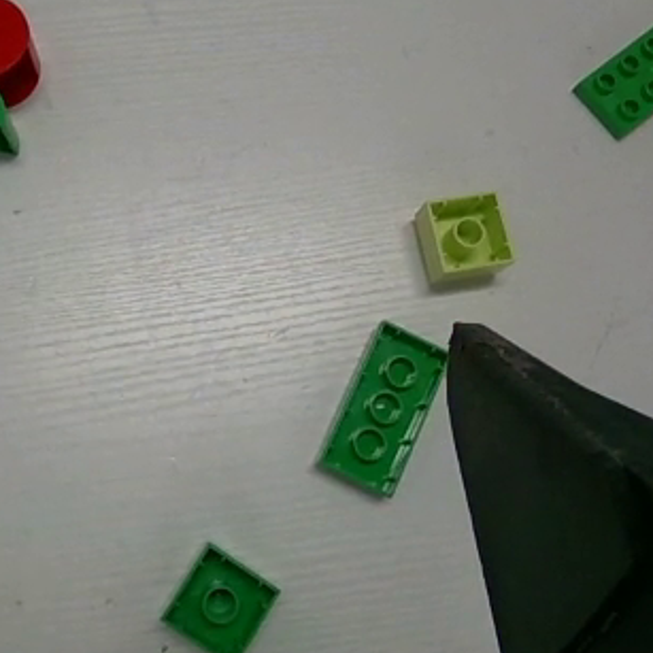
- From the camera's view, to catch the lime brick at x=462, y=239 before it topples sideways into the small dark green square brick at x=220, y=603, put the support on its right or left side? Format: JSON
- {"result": "left"}
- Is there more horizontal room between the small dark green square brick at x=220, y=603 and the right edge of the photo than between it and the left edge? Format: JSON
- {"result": "yes"}
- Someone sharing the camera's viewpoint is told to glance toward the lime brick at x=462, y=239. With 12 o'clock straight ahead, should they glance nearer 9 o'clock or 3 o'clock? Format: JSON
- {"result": "3 o'clock"}
